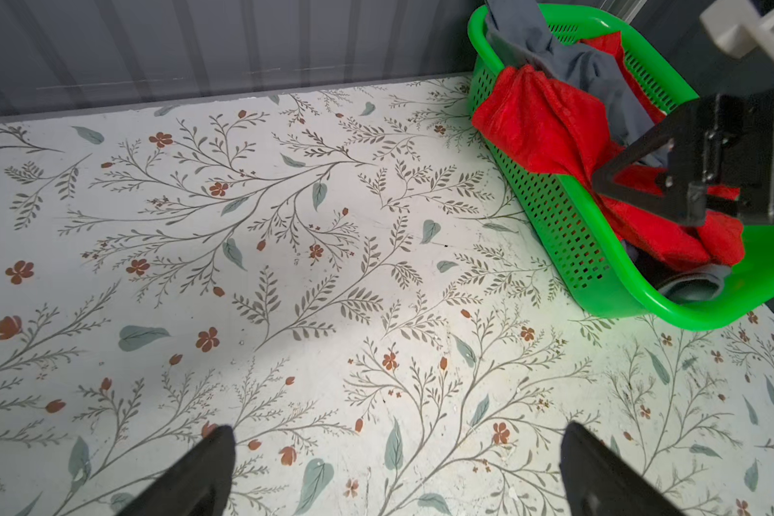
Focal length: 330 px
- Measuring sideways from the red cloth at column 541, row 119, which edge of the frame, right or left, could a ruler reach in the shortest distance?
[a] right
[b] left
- a
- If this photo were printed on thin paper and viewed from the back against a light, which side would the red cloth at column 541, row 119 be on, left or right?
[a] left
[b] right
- a
